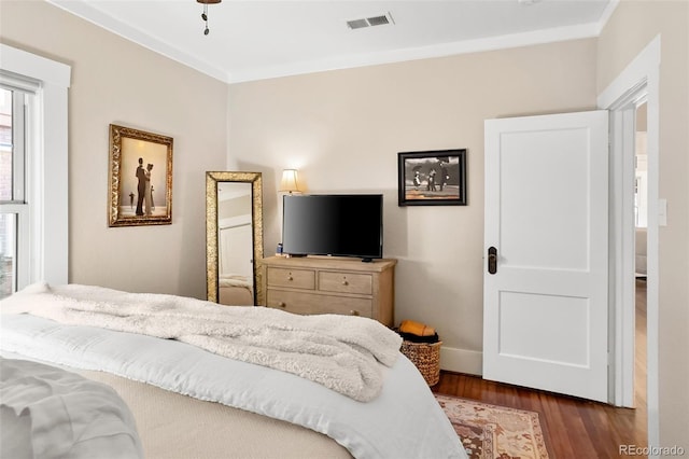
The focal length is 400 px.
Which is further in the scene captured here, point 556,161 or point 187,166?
point 187,166

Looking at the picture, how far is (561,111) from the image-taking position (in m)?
2.83

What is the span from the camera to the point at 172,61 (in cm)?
316

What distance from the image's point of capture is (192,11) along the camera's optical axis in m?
2.58

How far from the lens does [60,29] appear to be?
2332 millimetres

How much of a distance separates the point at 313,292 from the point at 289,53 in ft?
6.41

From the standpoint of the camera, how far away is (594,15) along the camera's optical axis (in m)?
2.62

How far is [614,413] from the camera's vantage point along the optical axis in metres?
2.47

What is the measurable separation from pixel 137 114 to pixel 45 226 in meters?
1.08

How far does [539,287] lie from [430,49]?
1.96m

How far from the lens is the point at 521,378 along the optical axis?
2803 millimetres

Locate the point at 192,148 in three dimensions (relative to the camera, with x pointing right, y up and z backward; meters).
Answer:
(-1.29, 0.69, -3.40)

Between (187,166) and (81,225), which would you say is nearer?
(81,225)

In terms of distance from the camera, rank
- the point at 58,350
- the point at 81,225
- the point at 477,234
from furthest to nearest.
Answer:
the point at 477,234 > the point at 81,225 > the point at 58,350

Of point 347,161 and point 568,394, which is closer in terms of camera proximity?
point 568,394

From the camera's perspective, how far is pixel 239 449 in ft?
2.70

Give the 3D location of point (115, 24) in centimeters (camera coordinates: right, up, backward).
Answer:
(-151, 135, -266)

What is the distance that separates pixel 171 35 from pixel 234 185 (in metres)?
1.20

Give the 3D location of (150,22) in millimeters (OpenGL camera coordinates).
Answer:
(-1320, 1408, -2734)

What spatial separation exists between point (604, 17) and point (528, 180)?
111 cm

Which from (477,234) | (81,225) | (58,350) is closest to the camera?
(58,350)

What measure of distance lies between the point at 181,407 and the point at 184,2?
7.98 ft

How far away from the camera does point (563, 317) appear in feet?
8.91
